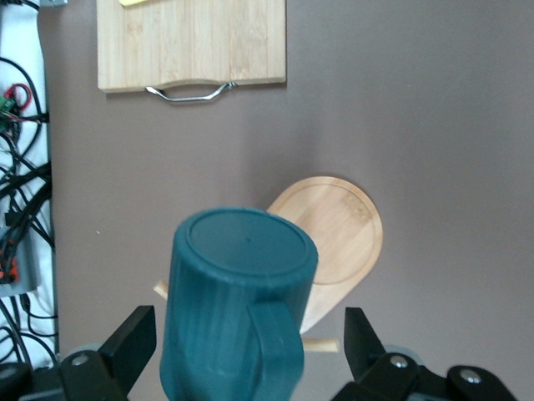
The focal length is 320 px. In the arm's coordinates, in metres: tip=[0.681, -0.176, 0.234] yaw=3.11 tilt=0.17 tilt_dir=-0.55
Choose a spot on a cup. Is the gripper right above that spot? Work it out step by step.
Cup: pixel (244, 263)
Going straight down, the gripper lands at: (249, 326)
Gap right in the picture ≈ 0.002 m
Gap up in the picture ≈ 0.035 m
Picture right, in the arm's axes = (cos(yaw), sin(yaw)) = (cos(3.11), sin(3.11)) = (-1.000, 0.032)
Picture up, in the arm's axes = (-sin(yaw), cos(yaw)) = (-0.032, -1.000)
Move = gap right × picture right + gap up × picture up = 0.002 × (-1.000, 0.032) + 0.035 × (-0.032, -1.000) = (-0.003, -0.035) m
New position = tip + move = (0.681, -0.176) + (-0.003, -0.035) = (0.678, -0.211) m
Length of the move = √((-0.003)² + (-0.035)²) = 0.035 m
Lined up (within 0.02 m)? 0.035 ≥ 0.02, so no
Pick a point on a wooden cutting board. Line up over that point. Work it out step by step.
Wooden cutting board: pixel (158, 43)
Going straight down, the gripper lands at: (249, 326)
Gap right in the picture ≈ -0.156 m
Gap up in the picture ≈ 0.262 m
Picture right, in the arm's axes = (cos(yaw), sin(yaw)) = (cos(3.11), sin(3.11)) = (-1.000, 0.032)
Picture up, in the arm's axes = (-sin(yaw), cos(yaw)) = (-0.032, -1.000)
Move = gap right × picture right + gap up × picture up = -0.156 × (-1.000, 0.032) + 0.262 × (-0.032, -1.000) = (0.148, -0.267) m
New position = tip + move = (0.681, -0.176) + (0.148, -0.267) = (0.829, -0.443) m
Length of the move = √(0.148² + (-0.267)²) = 0.305 m
Lined up to begin with (within 0.02 m)? 0.305 ≥ 0.02, so no
